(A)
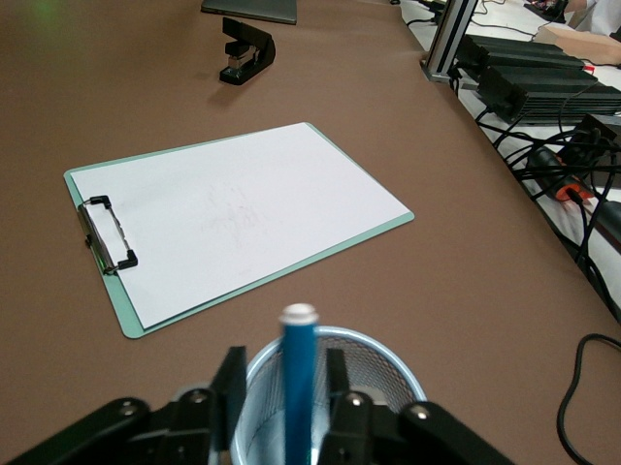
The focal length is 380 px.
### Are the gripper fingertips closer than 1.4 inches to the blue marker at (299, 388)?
Yes.

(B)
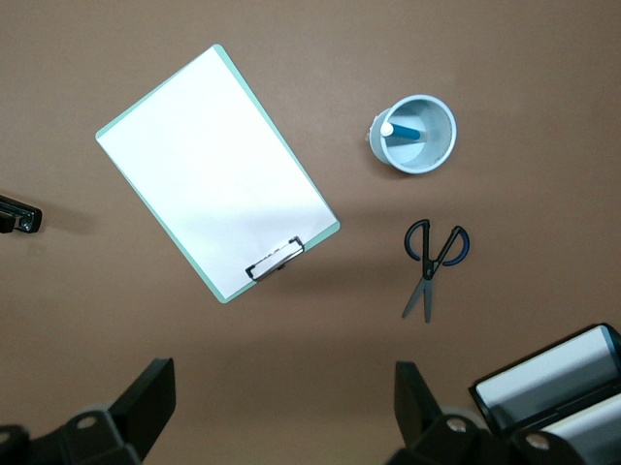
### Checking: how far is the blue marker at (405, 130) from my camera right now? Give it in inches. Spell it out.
Eighteen inches.

